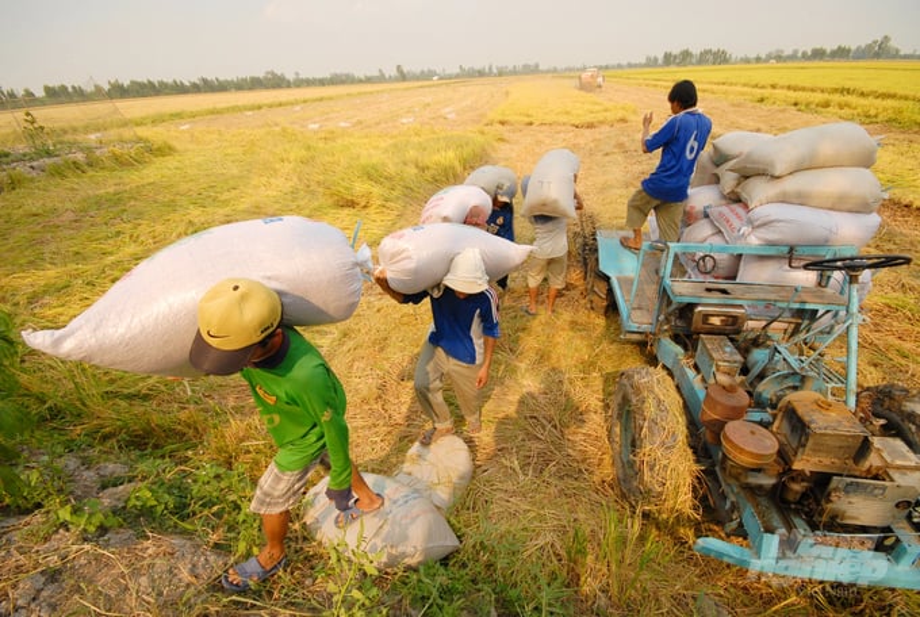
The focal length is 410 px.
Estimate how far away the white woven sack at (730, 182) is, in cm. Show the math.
Edges: (730, 160), (731, 199)
Physical span ≈ 35.2 cm
Span in pixels = sqrt((731 - 730)^2 + (199 - 160)^2) = 39 px
Depth = focal length * physical span / span in pixels = 410 * 35.2 / 39 = 370.1 cm
